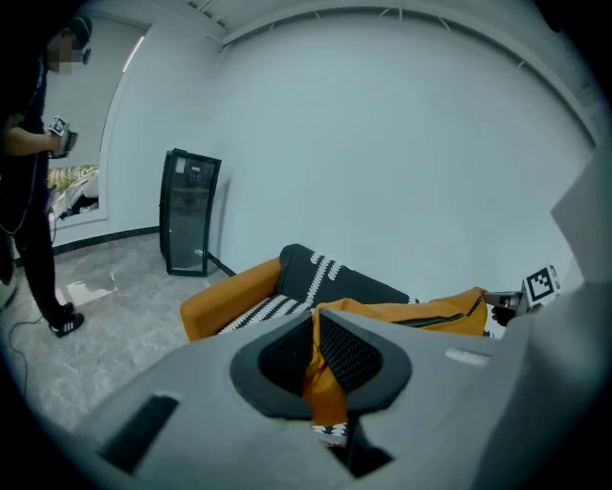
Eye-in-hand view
Prompt: Please determine how far apart the point at (232, 183) and the point at (219, 269) are. [meters]
Response: 0.889 m

Prompt: Please determine how far apart the point at (233, 319) and the point at (271, 122) are. [meters]
Response: 1.242 m

Prompt: Please determine how far apart the point at (226, 141) and the point at (395, 166) are. [meters]
Response: 1.368 m

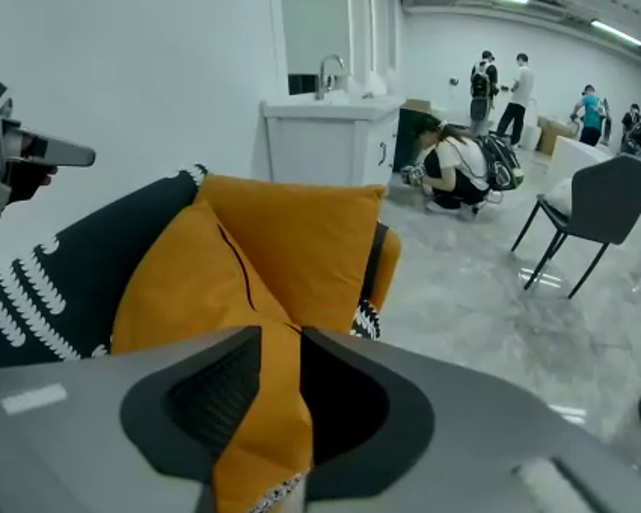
Prompt: Please determine how far apart the point at (453, 76) and the point at (106, 49) are. [meters]
Response: 5.795 m

Prompt: Please determine how far apart the point at (86, 269) and the point at (478, 236) are. [meters]
Response: 2.043 m

Prompt: Please determine how far apart the point at (257, 237) and the point at (456, 97) are. [meters]
Response: 5.709 m

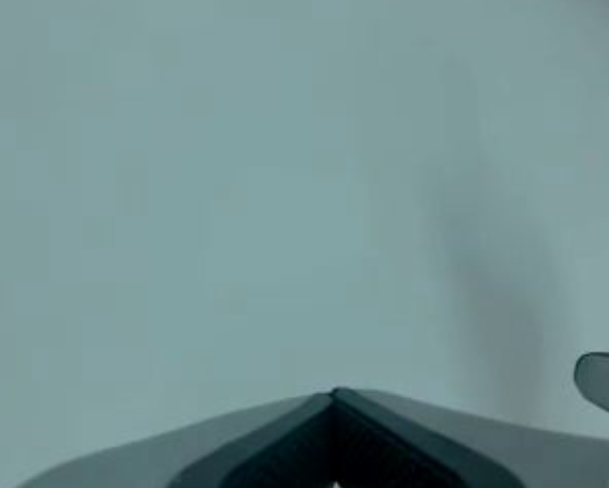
Prompt: Please determine how far apart the point at (173, 161) and the point at (441, 268) are. [meters]
Response: 0.345 m

Prompt: Please determine how far apart the point at (110, 314) and the point at (540, 311) are. [meters]
Response: 0.620 m

Prompt: Please determine how far apart the point at (336, 213) and the point at (118, 192) are. [meters]
Response: 0.233 m

